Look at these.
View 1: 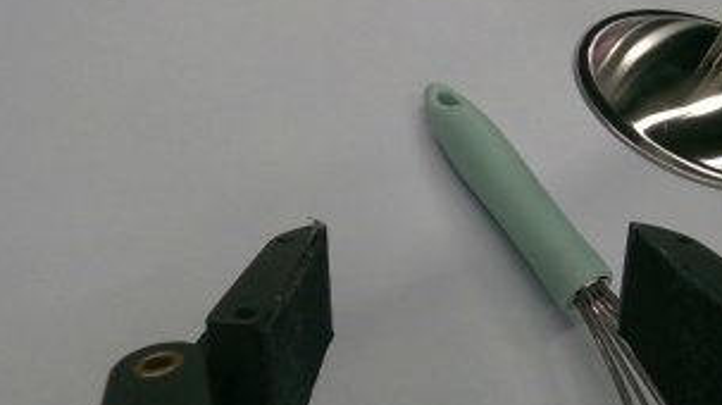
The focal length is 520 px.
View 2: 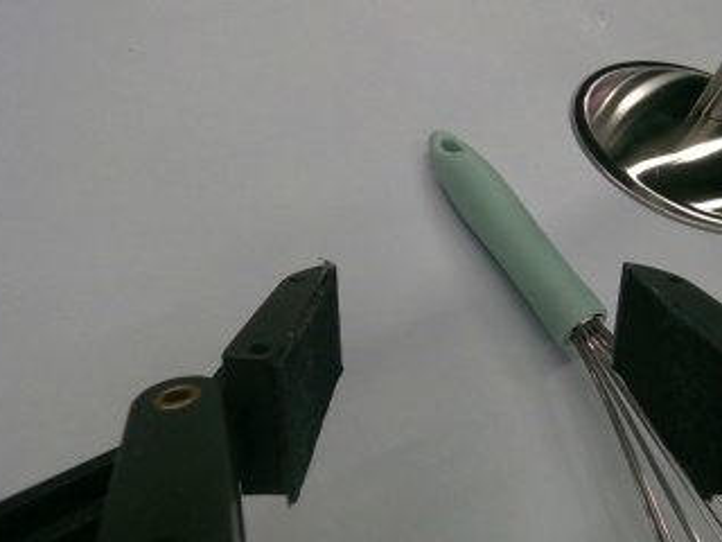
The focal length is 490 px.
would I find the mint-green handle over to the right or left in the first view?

right

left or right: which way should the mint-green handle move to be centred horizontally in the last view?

left

